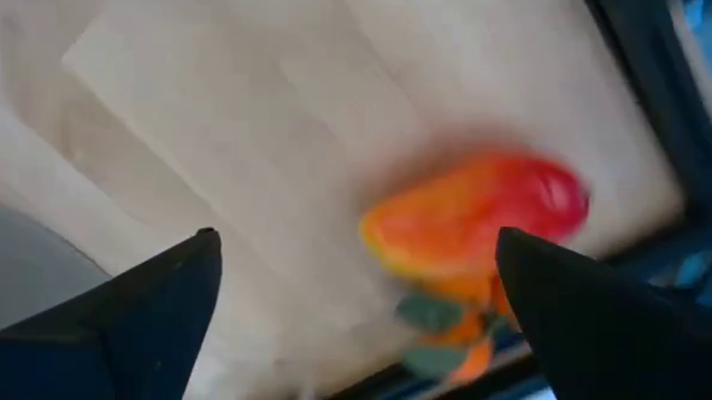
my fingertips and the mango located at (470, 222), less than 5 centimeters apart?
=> no
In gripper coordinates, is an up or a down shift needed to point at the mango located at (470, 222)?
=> down
